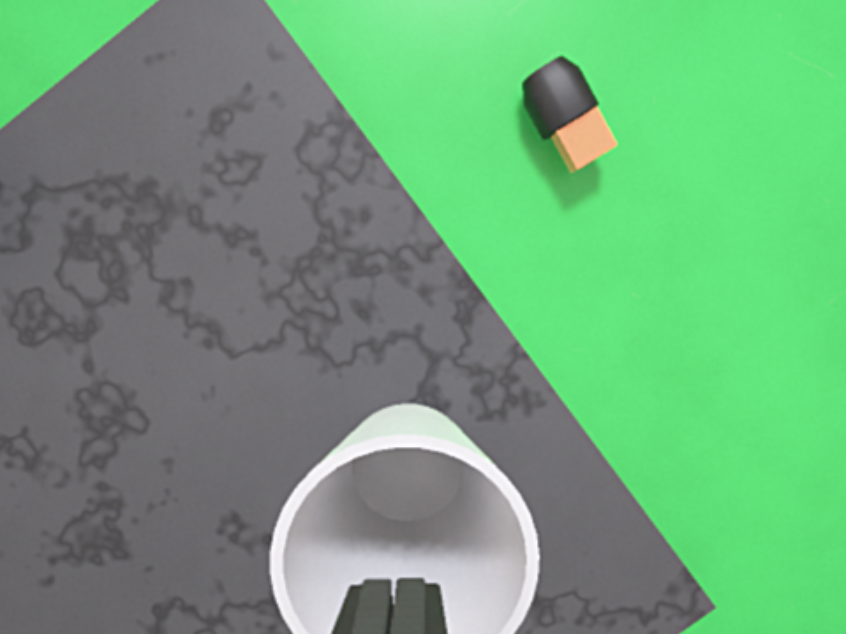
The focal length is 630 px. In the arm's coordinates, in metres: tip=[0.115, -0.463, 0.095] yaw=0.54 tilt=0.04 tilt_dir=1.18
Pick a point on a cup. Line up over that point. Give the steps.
Cup: at (408, 532)
Going straight down, the gripper lands at: (402, 477)
Error right in the image: about 0.002 m
Error up in the image: about -0.018 m
Image right, in the arm's axes = (cos(yaw), sin(yaw)) = (cos(0.54), sin(0.54)) = (0.858, 0.514)
Image up, in the arm's axes = (-sin(yaw), cos(yaw)) = (-0.514, 0.858)
Move = error right * image right + error up * image up = 0.002 * (0.858, 0.514) + (-0.018) * (-0.514, 0.858) = (0.011, -0.014) m
Goal = tip + move = (0.115, -0.463) + (0.011, -0.014) = (0.126, -0.477) m
Distance to move = sqrt(0.011^2 + (-0.014)^2) = 0.018 m
Lined up already (within 0.02 m)? 0.018 < 0.02, so yes
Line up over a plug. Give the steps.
Plug: at (566, 111)
Going straight down, the gripper lands at: (402, 477)
Error right in the image: about 0.056 m
Error up in the image: about 0.124 m
Image right, in the arm's axes = (cos(yaw), sin(yaw)) = (cos(0.54), sin(0.54)) = (0.858, 0.514)
Image up, in the arm's axes = (-sin(yaw), cos(yaw)) = (-0.514, 0.858)
Move = error right * image right + error up * image up = 0.056 * (0.858, 0.514) + 0.124 * (-0.514, 0.858) = (-0.016, 0.135) m
Goal = tip + move = (0.115, -0.463) + (-0.016, 0.135) = (0.099, -0.328) m
Distance to move = sqrt((-0.016)^2 + 0.135^2) = 0.136 m
Lined up already (within 0.02 m)? 0.136 >= 0.02, so no
